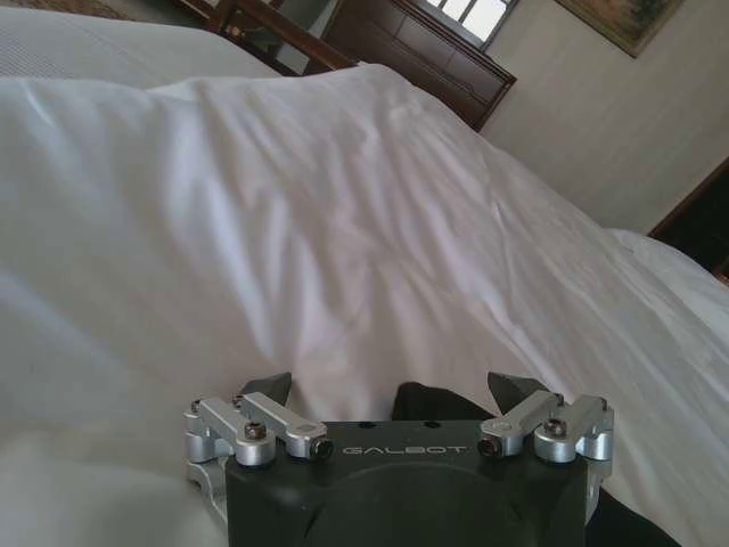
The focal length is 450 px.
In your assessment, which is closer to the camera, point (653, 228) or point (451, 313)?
point (451, 313)

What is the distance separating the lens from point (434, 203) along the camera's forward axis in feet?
1.709

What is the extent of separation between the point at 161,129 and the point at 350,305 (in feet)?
0.533

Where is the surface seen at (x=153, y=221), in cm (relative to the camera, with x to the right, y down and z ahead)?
(-10.3, -2.8, 21.6)

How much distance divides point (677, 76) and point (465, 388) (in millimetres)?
3655

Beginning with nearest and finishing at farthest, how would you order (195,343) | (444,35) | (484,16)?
1. (195,343)
2. (444,35)
3. (484,16)

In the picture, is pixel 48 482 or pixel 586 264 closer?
pixel 48 482

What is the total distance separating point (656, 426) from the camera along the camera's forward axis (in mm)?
410

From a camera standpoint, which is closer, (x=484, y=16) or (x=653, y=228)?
(x=484, y=16)

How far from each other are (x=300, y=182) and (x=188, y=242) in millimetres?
149

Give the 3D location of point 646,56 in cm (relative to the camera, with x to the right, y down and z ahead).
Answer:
(185.3, -147.6, 295.1)

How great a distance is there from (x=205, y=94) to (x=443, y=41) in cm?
270.2

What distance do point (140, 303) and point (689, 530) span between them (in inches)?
14.47

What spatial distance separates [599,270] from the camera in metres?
0.777

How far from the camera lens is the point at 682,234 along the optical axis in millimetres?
3209

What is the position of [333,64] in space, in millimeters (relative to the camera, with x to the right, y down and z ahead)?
(-109, -690, 1438)

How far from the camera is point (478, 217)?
1.842 feet

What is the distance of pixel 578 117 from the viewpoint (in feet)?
10.402

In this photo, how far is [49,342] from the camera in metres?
0.139

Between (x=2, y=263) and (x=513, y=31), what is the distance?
11.469 feet

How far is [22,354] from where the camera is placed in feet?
0.425

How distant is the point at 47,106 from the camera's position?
22.9cm

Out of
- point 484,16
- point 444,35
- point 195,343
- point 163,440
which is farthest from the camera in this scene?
point 484,16
